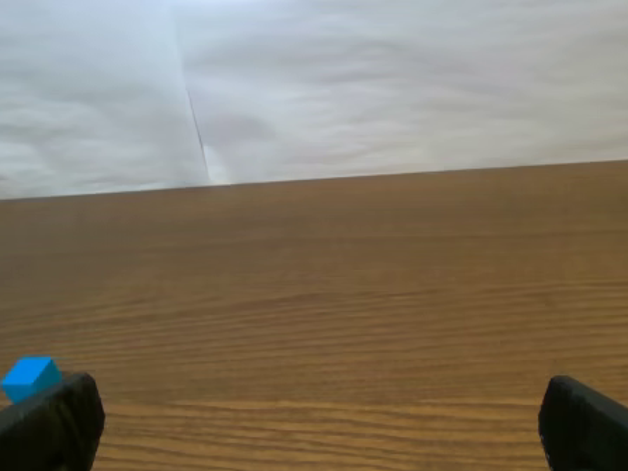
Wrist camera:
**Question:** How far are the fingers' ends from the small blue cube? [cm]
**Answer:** ~32 cm

